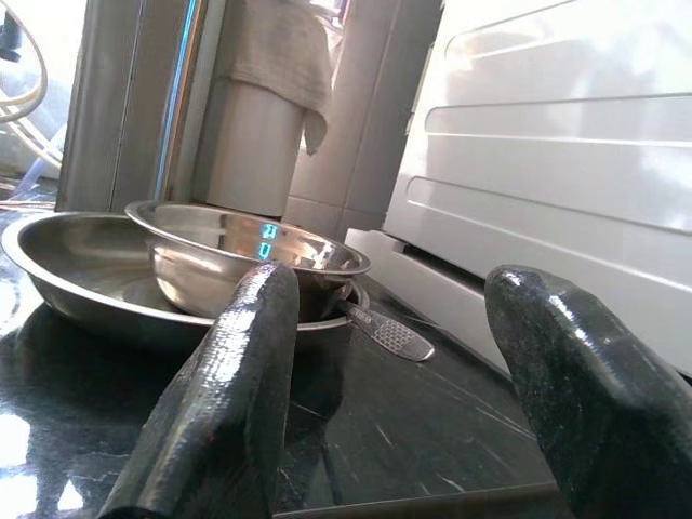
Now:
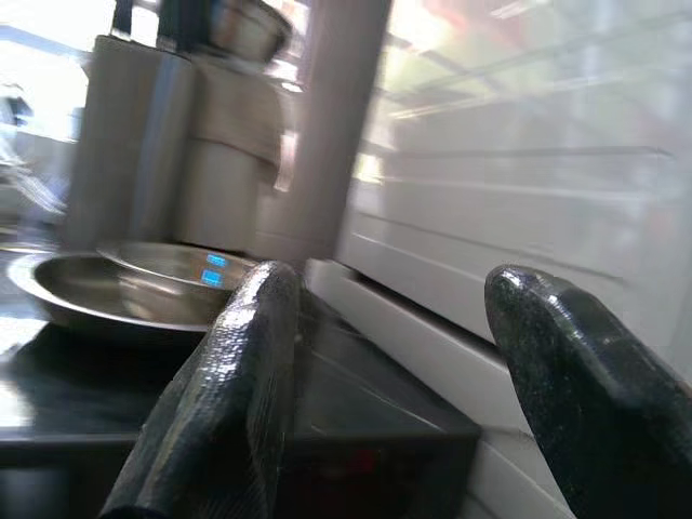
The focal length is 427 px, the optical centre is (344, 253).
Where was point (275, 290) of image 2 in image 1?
on the gripper
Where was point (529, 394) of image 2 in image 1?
on the gripper
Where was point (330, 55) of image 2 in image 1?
out of view
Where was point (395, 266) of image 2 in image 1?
[470, 242]
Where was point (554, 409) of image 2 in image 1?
on the gripper
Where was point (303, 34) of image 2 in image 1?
out of view
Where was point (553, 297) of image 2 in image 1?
on the gripper
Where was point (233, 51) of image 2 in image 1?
out of view
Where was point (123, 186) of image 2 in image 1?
[143, 130]
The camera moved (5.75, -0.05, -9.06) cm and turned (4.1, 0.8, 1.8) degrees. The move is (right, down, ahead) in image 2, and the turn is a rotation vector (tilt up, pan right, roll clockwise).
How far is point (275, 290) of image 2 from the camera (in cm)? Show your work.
In image 1: it moves with the camera, so can't triangulate
Depth ≈ 8.4 cm
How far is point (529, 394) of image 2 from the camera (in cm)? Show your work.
In image 1: it moves with the camera, so can't triangulate
Depth ≈ 8.1 cm
